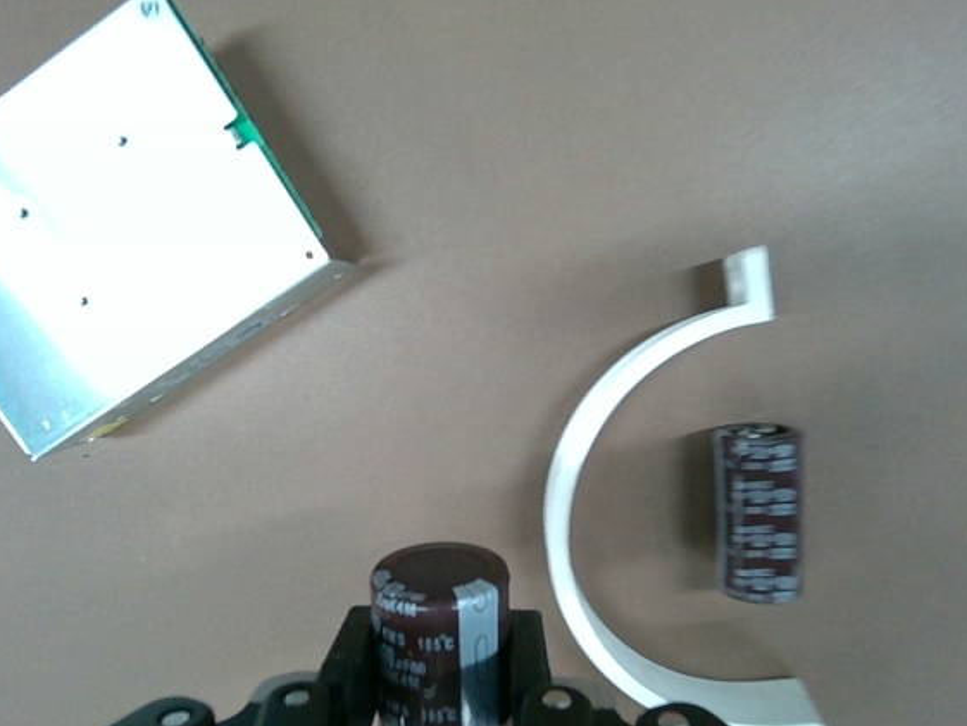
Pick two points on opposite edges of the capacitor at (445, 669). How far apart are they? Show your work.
Real span ≈ 2.5 cm
Edge pixels: (380, 669), (504, 669)
Span in the image = 504 − 380 = 124 px
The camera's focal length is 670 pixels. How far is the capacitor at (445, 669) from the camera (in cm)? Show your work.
Distance = focal length × real span ÷ span in the image = 670 × 2.5 ÷ 124 = 13.5 cm
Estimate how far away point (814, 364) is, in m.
0.251
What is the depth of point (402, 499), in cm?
26.8
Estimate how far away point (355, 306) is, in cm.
25.6
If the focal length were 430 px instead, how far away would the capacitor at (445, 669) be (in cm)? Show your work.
Distance = focal length × real span ÷ span in the image = 430 × 2.5 ÷ 124 = 8.7 cm
